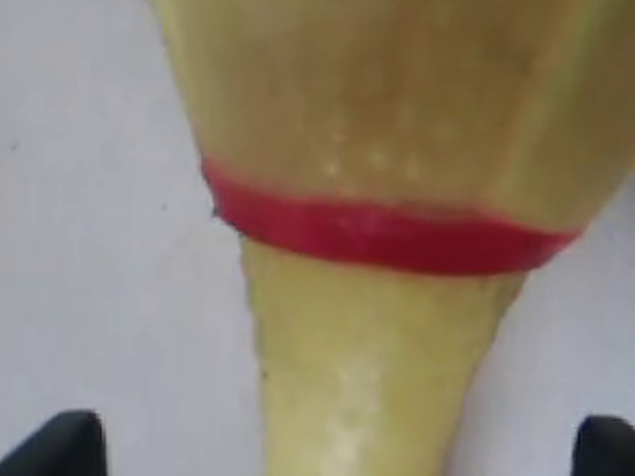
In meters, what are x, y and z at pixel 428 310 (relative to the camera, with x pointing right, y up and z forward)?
(0.014, -0.009, 0.123)

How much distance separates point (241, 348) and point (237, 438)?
0.059 ft

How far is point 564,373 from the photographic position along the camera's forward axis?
16.7 cm

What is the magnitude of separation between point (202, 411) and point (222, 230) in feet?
0.12

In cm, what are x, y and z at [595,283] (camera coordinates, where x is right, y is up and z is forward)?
(4.5, -0.7, 16.2)

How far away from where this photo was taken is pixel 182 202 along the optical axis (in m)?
0.19

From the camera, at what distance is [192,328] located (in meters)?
0.19

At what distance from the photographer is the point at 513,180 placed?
11.5cm

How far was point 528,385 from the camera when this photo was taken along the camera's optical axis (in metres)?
0.17

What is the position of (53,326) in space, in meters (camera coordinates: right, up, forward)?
(-0.053, -0.018, 0.205)

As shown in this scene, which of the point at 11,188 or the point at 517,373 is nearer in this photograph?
the point at 517,373

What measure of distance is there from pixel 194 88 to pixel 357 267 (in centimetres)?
3.1

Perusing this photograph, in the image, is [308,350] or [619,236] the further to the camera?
[619,236]

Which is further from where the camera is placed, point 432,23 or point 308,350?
point 308,350

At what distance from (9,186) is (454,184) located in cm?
11.7

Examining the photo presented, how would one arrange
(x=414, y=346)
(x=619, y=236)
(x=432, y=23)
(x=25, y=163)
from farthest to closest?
(x=25, y=163)
(x=619, y=236)
(x=414, y=346)
(x=432, y=23)

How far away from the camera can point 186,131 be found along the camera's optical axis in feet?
0.61

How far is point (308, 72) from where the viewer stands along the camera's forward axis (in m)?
0.11

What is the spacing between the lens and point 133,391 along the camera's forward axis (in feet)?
0.66

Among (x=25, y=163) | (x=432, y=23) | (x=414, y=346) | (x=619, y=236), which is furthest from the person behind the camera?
(x=25, y=163)

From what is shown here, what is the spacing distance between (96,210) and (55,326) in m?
0.03

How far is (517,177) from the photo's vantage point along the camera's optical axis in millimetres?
115
